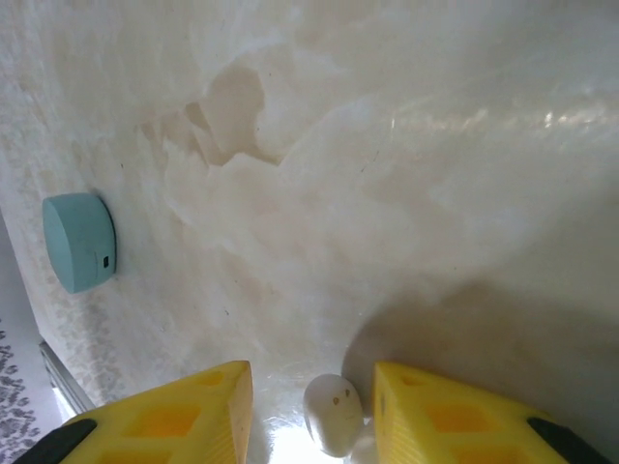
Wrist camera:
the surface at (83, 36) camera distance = 16.6cm
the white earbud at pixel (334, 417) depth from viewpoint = 9.8cm
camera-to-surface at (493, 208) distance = 6.7cm
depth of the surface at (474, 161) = 6.7cm
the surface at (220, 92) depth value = 11.1cm
